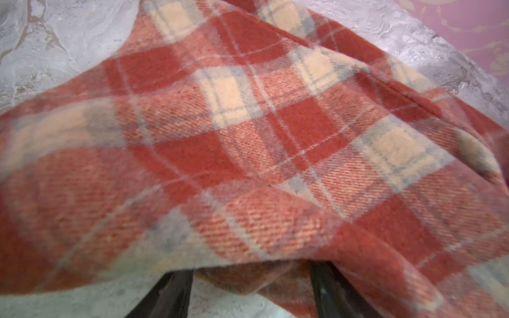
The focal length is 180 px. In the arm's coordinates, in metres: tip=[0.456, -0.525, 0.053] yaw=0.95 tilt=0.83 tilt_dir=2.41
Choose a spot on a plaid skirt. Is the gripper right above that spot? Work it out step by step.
Plaid skirt: pixel (248, 137)
Where the gripper would land: (252, 257)
Gap right in the picture ≈ -0.002 m
Gap up in the picture ≈ 0.070 m
Picture right, in the arm's axes = (cos(yaw), sin(yaw)) = (cos(0.95), sin(0.95)) = (0.582, 0.813)
Picture up, in the arm's axes = (-sin(yaw), cos(yaw)) = (-0.813, 0.582)
Move = gap right · picture right + gap up · picture up = -0.002 · (0.582, 0.813) + 0.070 · (-0.813, 0.582) = (-0.058, 0.039) m
Goal = tip + move = (0.456, -0.525) + (-0.058, 0.039) = (0.398, -0.486) m
Length of the move = √((-0.058)² + 0.039²) = 0.070 m
Lined up (within 0.02 m)? 0.070 ≥ 0.02, so no
